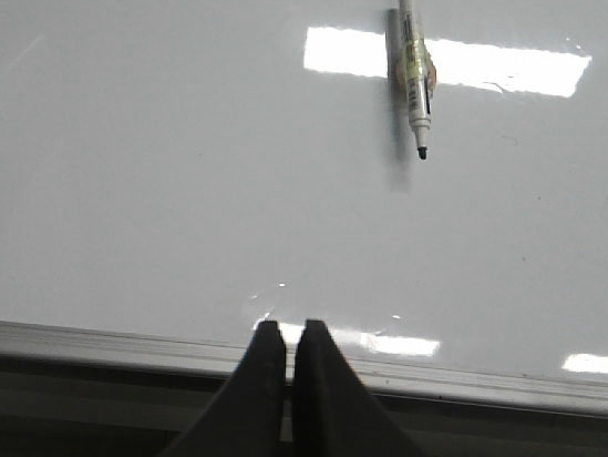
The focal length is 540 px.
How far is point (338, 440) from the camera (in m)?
0.072
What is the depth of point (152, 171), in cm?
35.5
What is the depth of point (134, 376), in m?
0.329
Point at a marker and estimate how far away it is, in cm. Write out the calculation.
Location: (416, 59)
Opposite edges: (403, 70), (432, 68)
Apparent size = sqrt((432 - 403)^2 + (70 - 68)^2) = 29 px
Physical size ≈ 2.1 cm
Distance = focal length * physical size / apparent size = 540 * 2.1 / 29 = 39.1 cm
